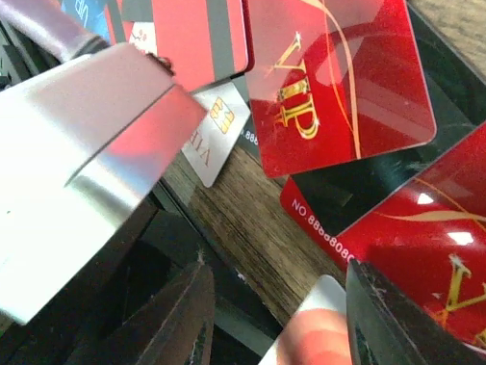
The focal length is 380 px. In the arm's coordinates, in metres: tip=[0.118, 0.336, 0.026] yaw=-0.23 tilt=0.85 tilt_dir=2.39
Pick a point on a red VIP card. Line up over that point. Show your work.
Red VIP card: pixel (337, 86)
Spot straight below the gripper: (321, 268)
Error right in the picture ~ 0.008 m
Error up in the picture ~ 0.050 m
Picture right, in the arm's axes = (cos(yaw), sin(yaw)) = (cos(-0.23), sin(-0.23)) = (0.974, -0.228)
Picture up, in the arm's axes = (-sin(yaw), cos(yaw)) = (0.228, 0.974)
Move = error right * picture right + error up * picture up = 0.008 * (0.974, -0.228) + 0.050 * (0.228, 0.974) = (0.019, 0.047) m
Goal = tip + move = (0.118, 0.336) + (0.019, 0.047) = (0.137, 0.383) m
Distance to move = sqrt(0.019**2 + 0.047**2) = 0.051 m
Lined up to begin with (within 0.02 m)? 0.051 >= 0.02, so no
